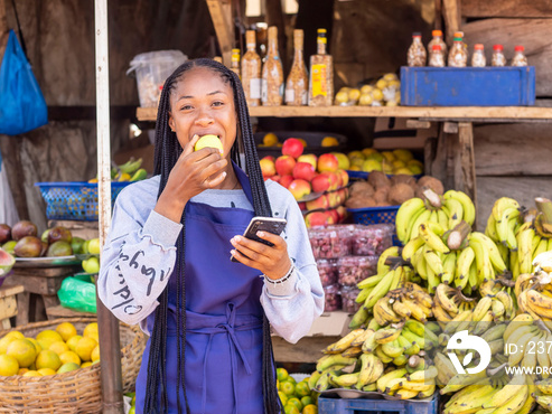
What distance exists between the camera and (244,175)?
6.40ft

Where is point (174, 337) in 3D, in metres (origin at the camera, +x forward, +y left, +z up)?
(1.87, 0.26, -0.34)

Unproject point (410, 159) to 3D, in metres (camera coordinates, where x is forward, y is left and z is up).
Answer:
(4.84, -0.89, 0.32)

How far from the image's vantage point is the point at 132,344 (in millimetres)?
3035

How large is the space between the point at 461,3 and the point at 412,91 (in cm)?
81

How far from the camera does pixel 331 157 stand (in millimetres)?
4131

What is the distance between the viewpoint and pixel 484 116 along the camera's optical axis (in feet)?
12.5

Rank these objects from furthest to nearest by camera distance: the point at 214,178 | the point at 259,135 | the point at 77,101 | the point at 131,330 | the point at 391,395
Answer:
1. the point at 77,101
2. the point at 259,135
3. the point at 131,330
4. the point at 391,395
5. the point at 214,178

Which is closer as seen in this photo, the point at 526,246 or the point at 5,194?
the point at 526,246

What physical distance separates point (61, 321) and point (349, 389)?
4.72ft

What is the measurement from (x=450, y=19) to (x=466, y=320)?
1.91m

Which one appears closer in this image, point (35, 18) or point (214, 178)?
point (214, 178)

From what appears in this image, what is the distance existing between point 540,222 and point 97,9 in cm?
197

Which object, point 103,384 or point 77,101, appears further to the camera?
point 77,101

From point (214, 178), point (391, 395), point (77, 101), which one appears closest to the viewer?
point (214, 178)

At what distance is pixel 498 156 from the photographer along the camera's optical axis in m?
4.53

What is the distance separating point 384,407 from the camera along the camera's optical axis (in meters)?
2.69

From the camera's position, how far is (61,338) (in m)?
3.18

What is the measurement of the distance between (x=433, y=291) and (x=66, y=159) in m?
3.81

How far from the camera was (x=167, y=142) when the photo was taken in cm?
192

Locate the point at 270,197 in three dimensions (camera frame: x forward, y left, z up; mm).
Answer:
(1944, 15, 26)

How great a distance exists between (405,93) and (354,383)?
1.76m

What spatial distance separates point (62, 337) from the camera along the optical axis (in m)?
3.22
